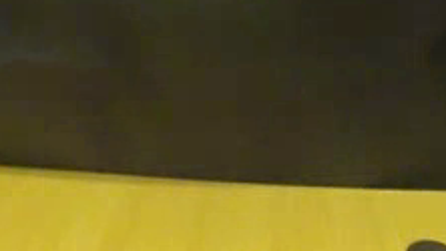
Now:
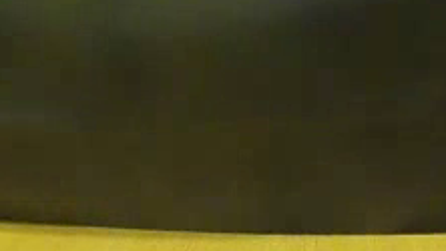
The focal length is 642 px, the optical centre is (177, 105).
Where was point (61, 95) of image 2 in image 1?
[71, 37]
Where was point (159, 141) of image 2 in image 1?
[158, 85]
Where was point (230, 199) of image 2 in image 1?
[217, 145]
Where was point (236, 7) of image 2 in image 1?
out of view
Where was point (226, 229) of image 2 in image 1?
[210, 176]
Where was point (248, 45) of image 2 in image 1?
out of view
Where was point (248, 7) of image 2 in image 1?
out of view
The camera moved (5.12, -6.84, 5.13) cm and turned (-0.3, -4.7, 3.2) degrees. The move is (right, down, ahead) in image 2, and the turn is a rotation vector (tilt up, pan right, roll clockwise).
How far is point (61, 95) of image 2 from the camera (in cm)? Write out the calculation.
Match in image 1: (71, 37)
Lens distortion: too large to triangulate
Depth by eye ~ 61.5 cm
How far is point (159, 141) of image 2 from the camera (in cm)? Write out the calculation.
Match in image 1: (158, 85)
Lens distortion: too large to triangulate
Depth by eye ~ 62.8 cm
